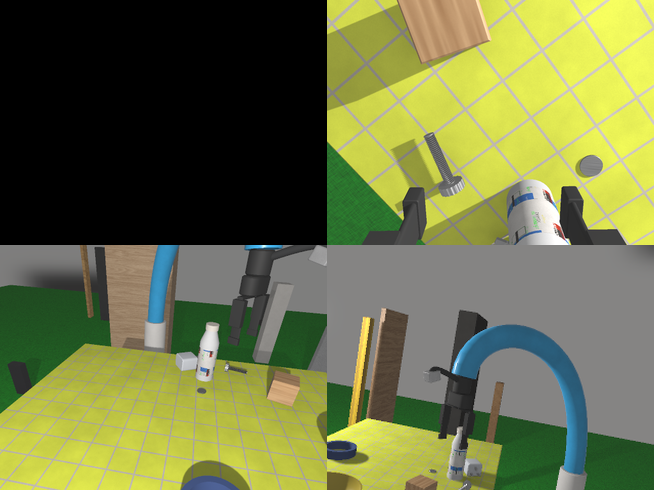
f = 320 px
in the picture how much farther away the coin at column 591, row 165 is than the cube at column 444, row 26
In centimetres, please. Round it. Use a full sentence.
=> The depth gap between the cube at column 444, row 26 and the farther coin at column 591, row 165 is 8 centimetres.
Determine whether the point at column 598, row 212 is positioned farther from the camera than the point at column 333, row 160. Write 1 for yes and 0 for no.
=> 0
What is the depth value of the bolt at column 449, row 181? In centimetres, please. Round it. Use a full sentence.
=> Along the camera's viewing axis, the bolt at column 449, row 181 is 29 centimetres out.
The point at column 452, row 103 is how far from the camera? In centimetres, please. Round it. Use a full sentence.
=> The estimated depth of the point at column 452, row 103 from the camera is 29 centimetres.
